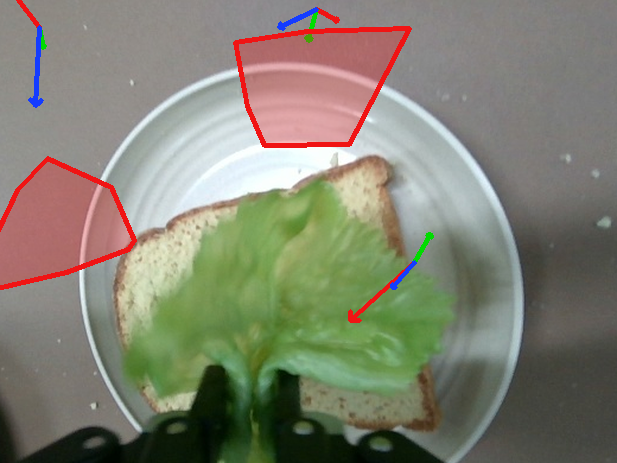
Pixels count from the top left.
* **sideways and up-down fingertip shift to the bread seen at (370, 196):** right by 0.047 m and up by 0.069 m
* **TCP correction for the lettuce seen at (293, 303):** right by 0.014 m and up by 0.037 m
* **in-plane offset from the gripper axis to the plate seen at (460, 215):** right by 0.082 m and up by 0.062 m
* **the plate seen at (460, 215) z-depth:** 0.183 m
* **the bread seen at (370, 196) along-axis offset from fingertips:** 0.034 m
